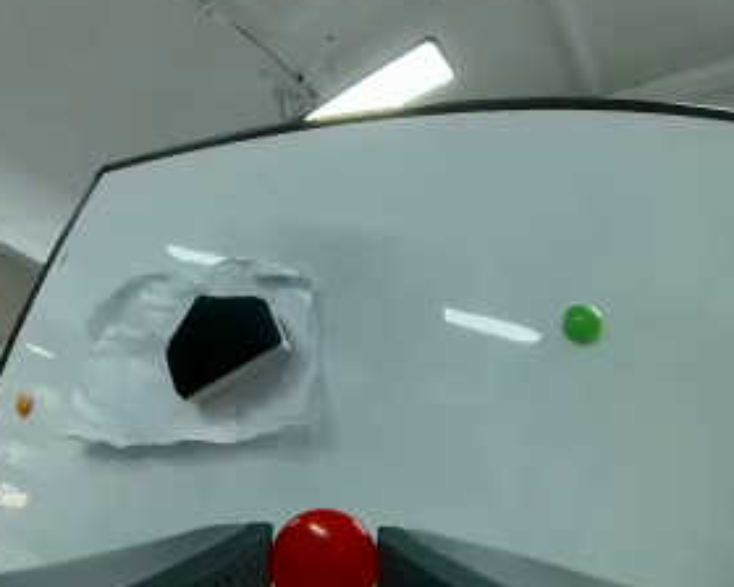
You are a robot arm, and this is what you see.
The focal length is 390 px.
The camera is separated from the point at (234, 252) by 436 millimeters.
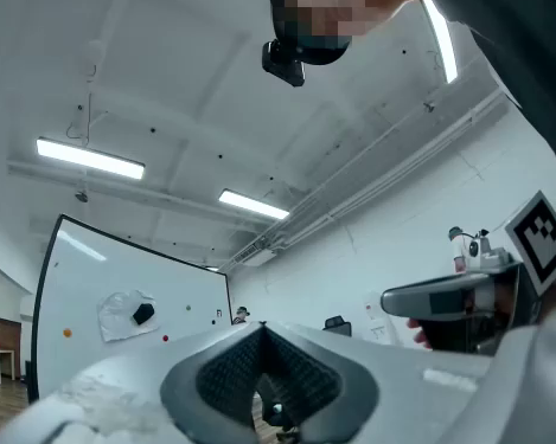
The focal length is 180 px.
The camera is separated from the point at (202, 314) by 988 millimeters.
